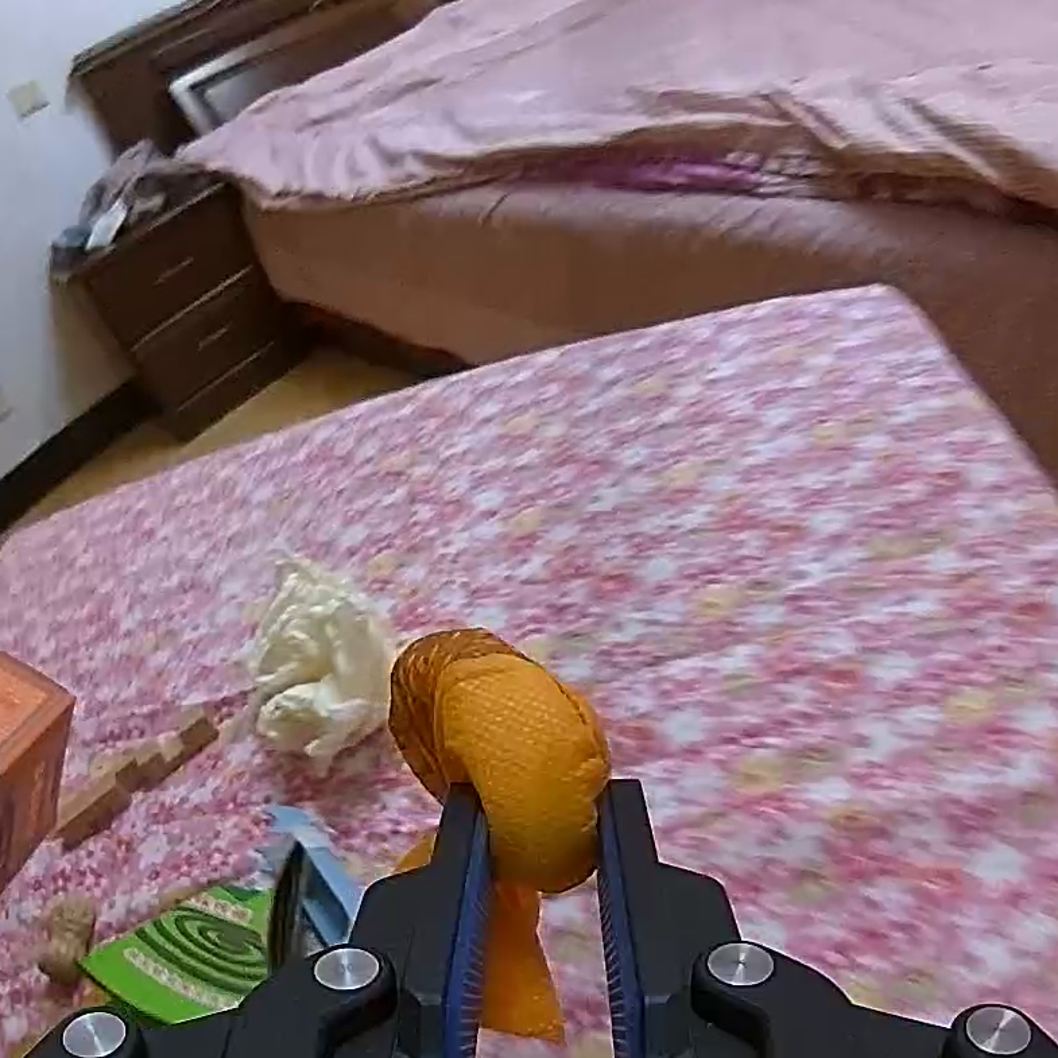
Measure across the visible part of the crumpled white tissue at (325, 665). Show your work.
Real size ~ 5.6 cm
Edge pixels: (299, 754), (350, 581)
Apparent size = sqrt((350 - 299)**2 + (754 - 581)**2) = 180 px
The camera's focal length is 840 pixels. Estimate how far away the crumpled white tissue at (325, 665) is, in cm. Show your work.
Distance from the camera = focal length * real size / apparent size = 840 * 5.6 / 180 = 26.1 cm
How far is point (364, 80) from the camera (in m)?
1.748
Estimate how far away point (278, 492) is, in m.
0.395
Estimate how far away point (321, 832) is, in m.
0.237
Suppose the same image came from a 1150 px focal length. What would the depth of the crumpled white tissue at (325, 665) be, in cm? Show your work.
Distance from the camera = focal length * real size / apparent size = 1150 * 5.6 / 180 = 35.8 cm
